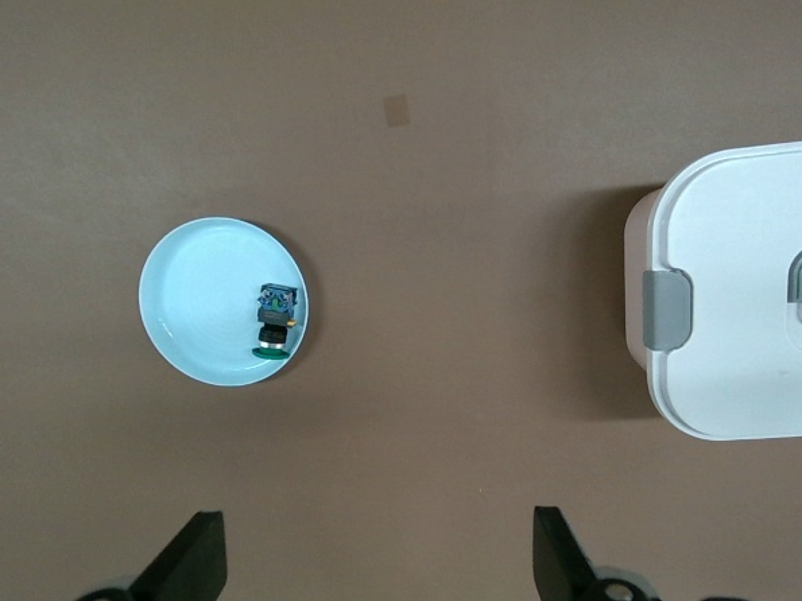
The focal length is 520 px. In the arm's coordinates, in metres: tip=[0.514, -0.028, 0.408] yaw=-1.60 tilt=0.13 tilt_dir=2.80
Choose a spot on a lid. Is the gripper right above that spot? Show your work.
Lid: pixel (744, 231)
Spot straight below the gripper: (420, 298)
Gap right in the image ~ 0.255 m
Gap up in the image ~ 0.074 m
Image right, in the arm's axes = (cos(yaw), sin(yaw)) = (cos(-1.60), sin(-1.60)) = (-0.029, -1.000)
Image up, in the arm's axes = (-sin(yaw), cos(yaw)) = (1.000, -0.029)
Move = gap right * image right + gap up * image up = 0.255 * (-0.029, -1.000) + 0.074 * (1.000, -0.029) = (0.067, -0.257) m
Goal = tip + move = (0.514, -0.028) + (0.067, -0.257) = (0.581, -0.285) m
Distance to move = sqrt(0.067**2 + (-0.257)**2) = 0.266 m
Lined up (within 0.02 m)? 0.266 >= 0.02, so no
